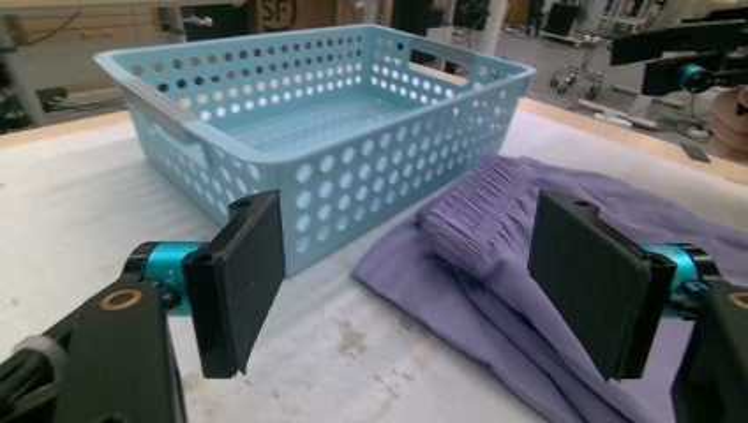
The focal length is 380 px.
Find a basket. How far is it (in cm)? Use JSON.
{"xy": [304, 113], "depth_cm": 41.9}
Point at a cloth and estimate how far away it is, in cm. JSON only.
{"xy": [445, 265], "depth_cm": 23.2}
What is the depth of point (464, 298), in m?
0.212
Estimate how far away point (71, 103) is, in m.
1.983
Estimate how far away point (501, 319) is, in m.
0.197
